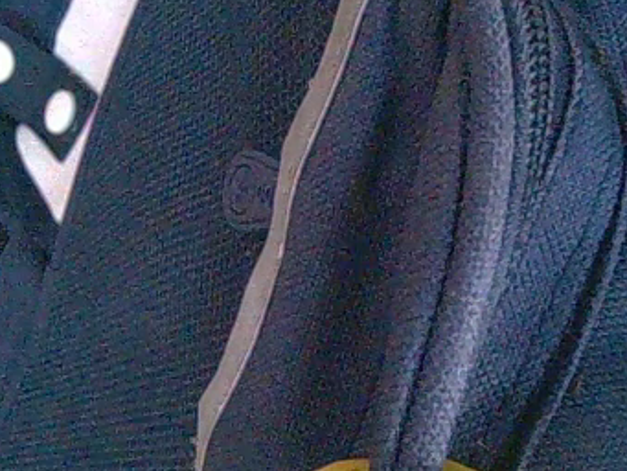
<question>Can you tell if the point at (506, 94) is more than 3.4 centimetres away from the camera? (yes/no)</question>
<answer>Yes.</answer>
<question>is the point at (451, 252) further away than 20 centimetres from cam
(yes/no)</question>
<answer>No.</answer>
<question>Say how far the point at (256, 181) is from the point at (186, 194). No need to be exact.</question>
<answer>2 centimetres.</answer>
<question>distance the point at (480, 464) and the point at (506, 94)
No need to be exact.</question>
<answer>4 centimetres.</answer>
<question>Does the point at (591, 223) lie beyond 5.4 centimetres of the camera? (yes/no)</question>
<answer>Yes.</answer>
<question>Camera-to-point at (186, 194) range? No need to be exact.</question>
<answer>15 centimetres.</answer>
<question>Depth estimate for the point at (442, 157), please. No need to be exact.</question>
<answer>8 centimetres.</answer>
